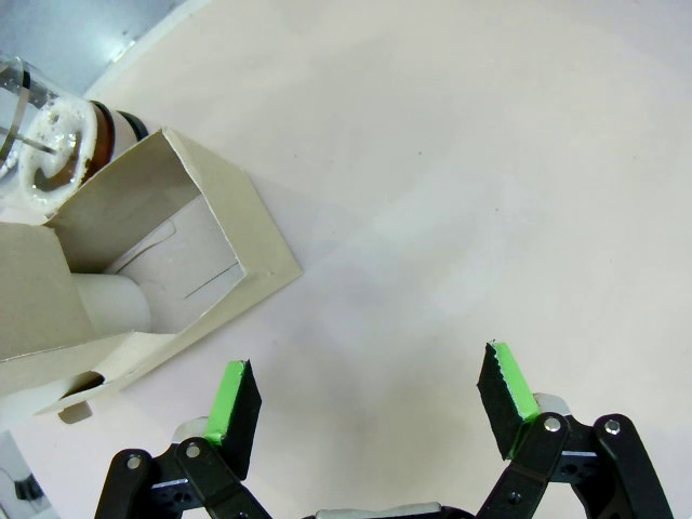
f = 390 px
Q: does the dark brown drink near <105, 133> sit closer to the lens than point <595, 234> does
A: yes
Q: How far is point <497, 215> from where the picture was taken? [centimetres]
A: 23.0 centimetres
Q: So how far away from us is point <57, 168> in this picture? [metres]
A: 0.171 metres
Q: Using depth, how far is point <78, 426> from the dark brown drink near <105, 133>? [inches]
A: 9.9 inches
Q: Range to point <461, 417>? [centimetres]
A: 22.7 centimetres
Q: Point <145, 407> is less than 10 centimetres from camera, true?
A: no
